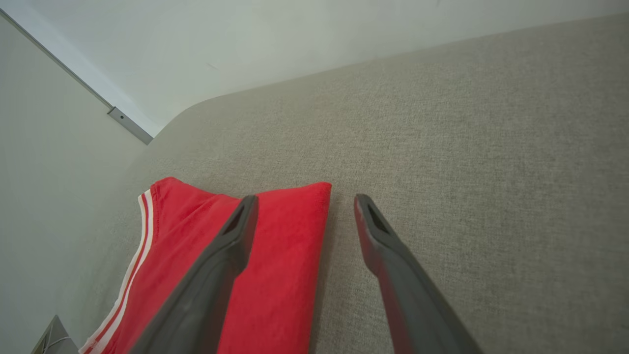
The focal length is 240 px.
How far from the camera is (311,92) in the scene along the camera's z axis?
324 millimetres

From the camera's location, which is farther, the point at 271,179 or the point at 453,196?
the point at 271,179

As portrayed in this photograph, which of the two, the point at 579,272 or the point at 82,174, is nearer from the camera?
the point at 579,272

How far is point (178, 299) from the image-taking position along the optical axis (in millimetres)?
60

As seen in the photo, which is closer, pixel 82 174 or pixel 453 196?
pixel 453 196

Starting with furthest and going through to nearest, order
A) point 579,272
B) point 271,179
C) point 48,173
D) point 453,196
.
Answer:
point 48,173 > point 271,179 > point 453,196 > point 579,272

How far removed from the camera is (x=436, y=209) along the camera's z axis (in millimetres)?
151

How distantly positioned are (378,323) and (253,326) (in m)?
0.073

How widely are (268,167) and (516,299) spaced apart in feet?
0.688

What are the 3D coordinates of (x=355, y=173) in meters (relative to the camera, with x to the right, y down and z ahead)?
(0.034, -0.002, 0.196)

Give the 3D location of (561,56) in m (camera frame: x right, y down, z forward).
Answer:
(0.208, -0.100, 0.190)

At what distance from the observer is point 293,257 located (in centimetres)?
15.7

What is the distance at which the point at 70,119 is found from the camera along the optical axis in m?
0.792

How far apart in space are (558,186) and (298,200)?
0.157 metres

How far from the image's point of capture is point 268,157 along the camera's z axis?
0.848ft

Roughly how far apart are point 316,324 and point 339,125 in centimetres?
17.3

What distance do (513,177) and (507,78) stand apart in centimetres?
10.6

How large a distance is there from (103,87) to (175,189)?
0.913 meters

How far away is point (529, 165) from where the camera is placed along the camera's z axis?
0.470 feet

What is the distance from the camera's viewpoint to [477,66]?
223 millimetres

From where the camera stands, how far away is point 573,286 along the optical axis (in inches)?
4.09

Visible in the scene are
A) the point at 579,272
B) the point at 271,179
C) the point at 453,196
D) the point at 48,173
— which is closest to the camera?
the point at 579,272

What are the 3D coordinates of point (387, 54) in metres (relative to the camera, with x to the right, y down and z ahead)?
(0.140, -0.227, 0.448)
